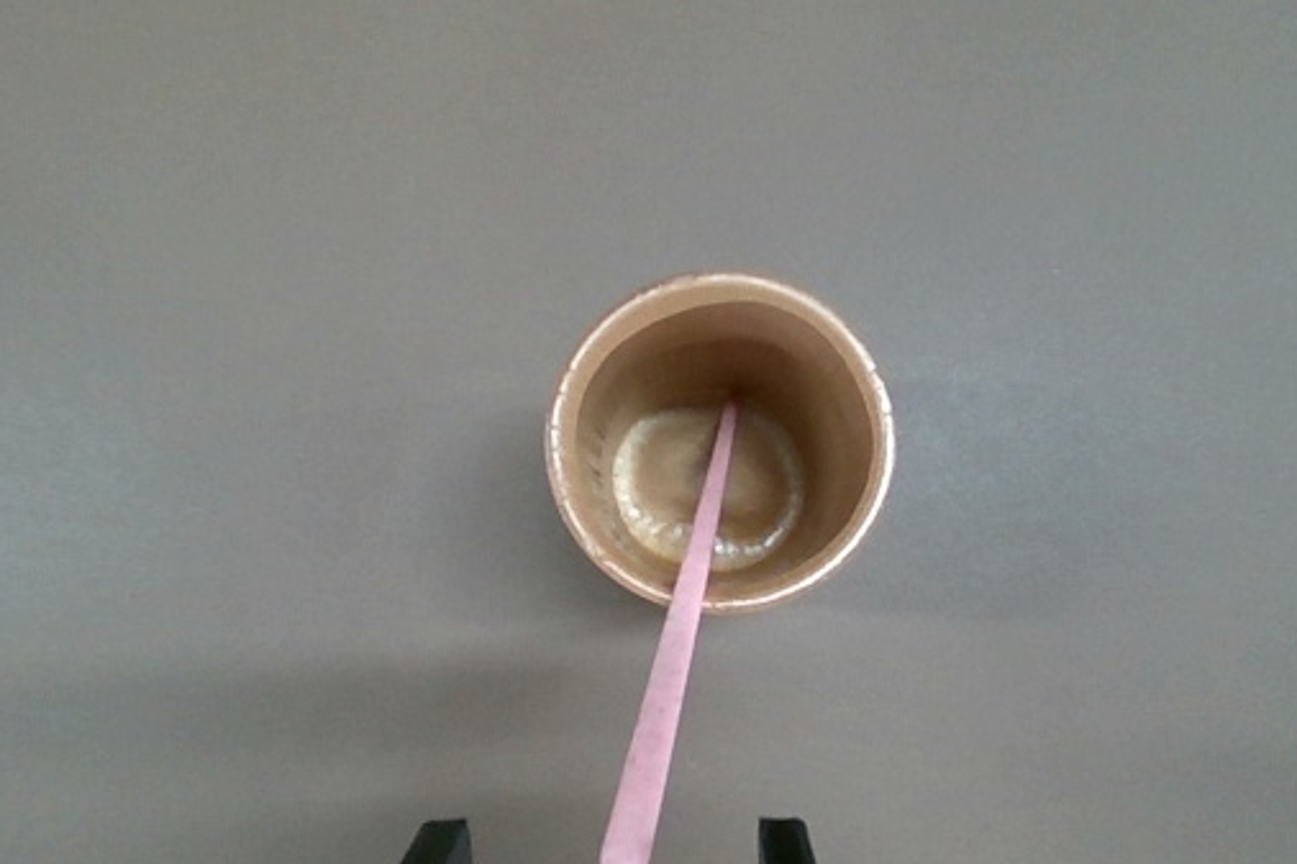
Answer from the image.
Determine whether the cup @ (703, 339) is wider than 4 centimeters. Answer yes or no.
Yes
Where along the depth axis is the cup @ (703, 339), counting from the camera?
Its depth is about 27.6 centimeters.
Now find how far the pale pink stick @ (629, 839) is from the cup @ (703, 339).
Close to 15.8 centimeters.
